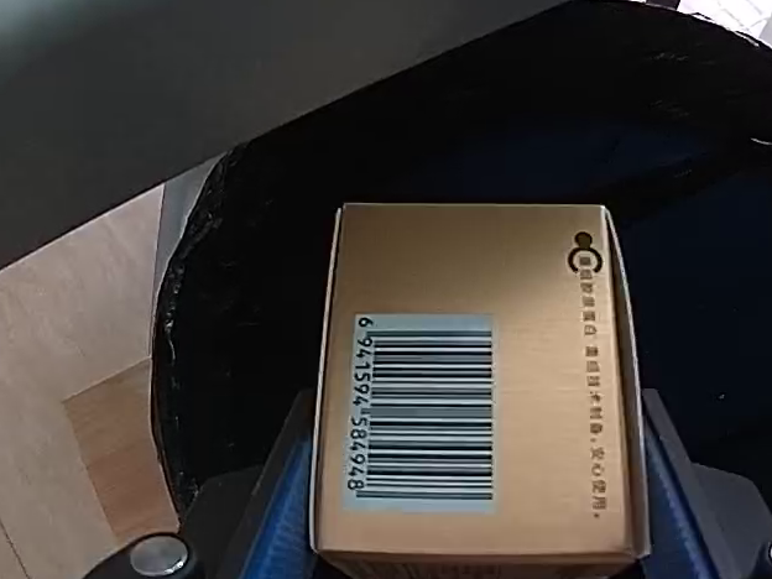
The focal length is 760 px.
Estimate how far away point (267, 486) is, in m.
0.090
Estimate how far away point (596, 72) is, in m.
0.242
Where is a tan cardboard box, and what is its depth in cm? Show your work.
Position in the image: (478, 400)
Edges: (318, 398), (637, 398)
Span in the image = 637 − 318 = 319 px
Actual span ≈ 4.5 cm
Depth = focal length × actual span / span in the image = 760 × 4.5 / 319 = 10.7 cm
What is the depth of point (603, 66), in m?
0.241
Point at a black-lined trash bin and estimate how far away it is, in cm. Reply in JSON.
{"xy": [656, 115], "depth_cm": 25.2}
